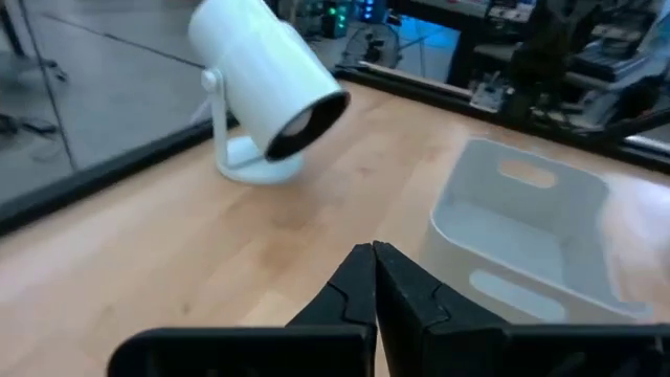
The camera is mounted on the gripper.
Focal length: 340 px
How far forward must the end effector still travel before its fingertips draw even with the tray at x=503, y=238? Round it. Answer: About 9 in.
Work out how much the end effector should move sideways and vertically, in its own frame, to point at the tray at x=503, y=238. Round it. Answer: 7 in to the right / 4 in down.
